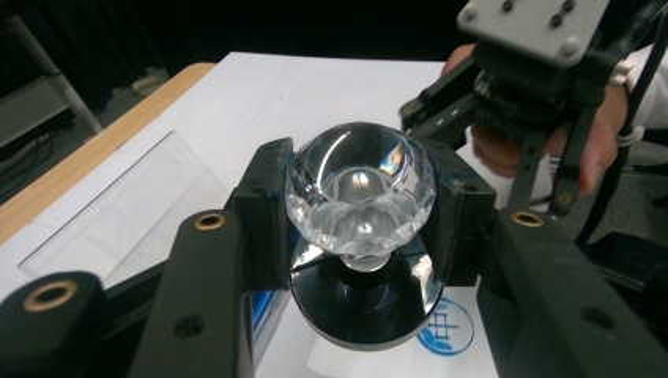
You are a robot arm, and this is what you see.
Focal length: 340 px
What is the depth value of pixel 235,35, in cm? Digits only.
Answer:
110.8
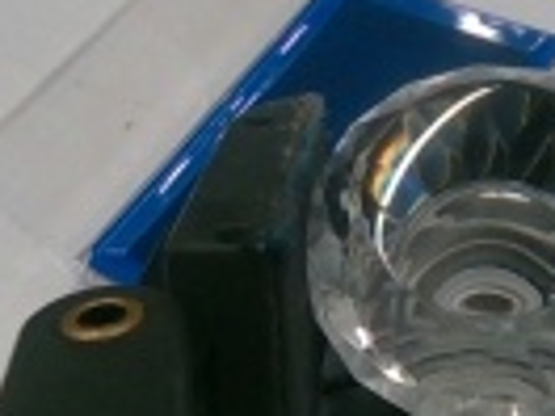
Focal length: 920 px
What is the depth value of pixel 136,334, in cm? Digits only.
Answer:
7.7
